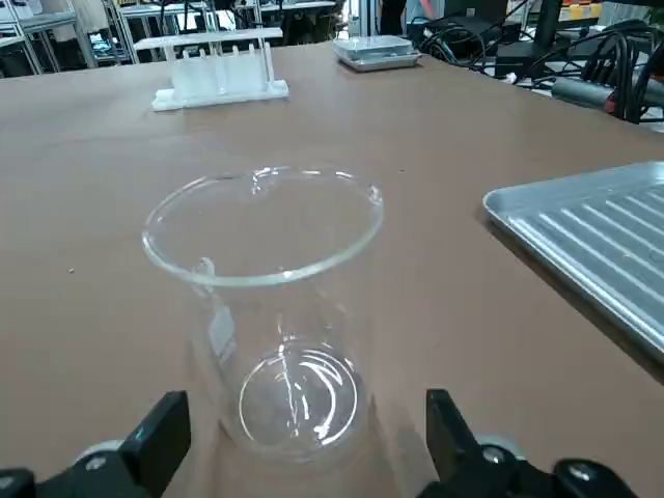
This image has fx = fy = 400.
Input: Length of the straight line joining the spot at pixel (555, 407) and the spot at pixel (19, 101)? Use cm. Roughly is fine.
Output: 102 cm
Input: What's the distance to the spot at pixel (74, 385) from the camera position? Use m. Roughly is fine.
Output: 0.20 m
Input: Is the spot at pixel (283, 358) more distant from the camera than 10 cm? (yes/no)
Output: yes
